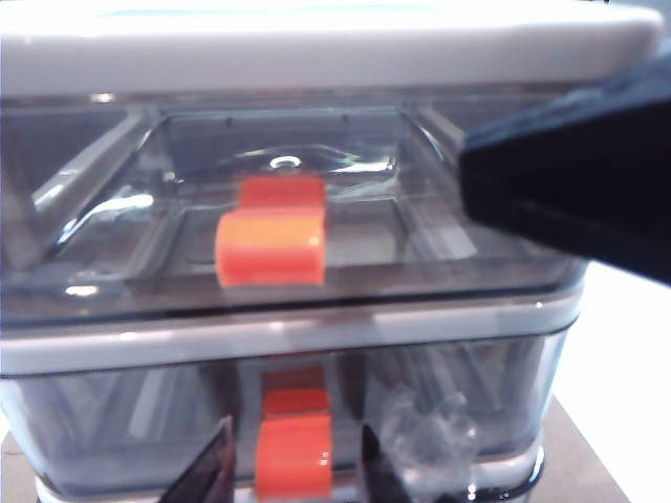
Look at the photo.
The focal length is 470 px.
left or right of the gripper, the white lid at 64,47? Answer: left
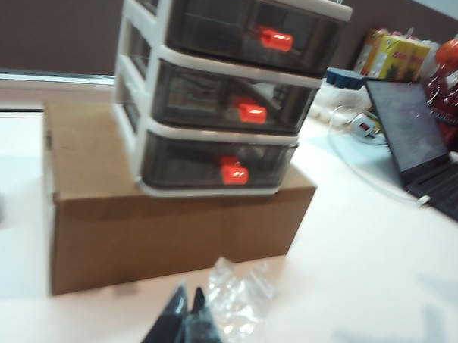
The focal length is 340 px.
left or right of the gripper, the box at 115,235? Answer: left
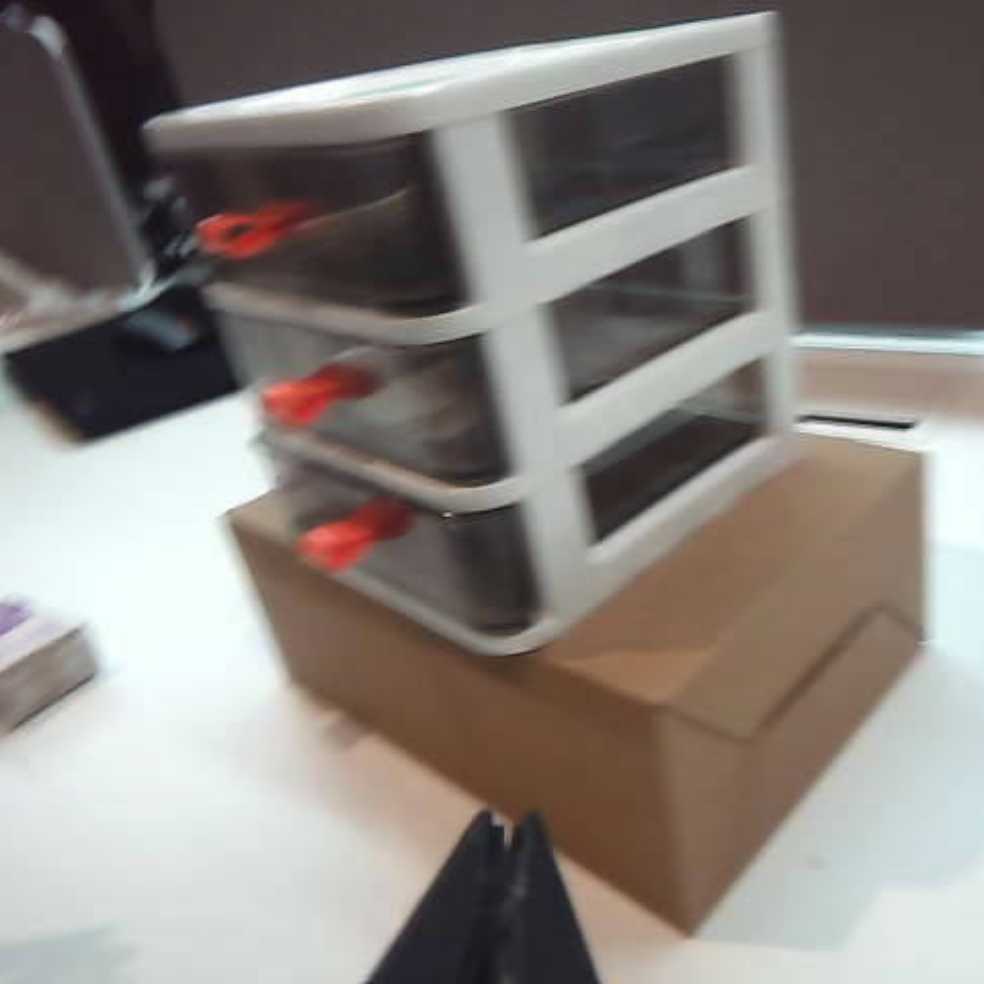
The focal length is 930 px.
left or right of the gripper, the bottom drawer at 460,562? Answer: left
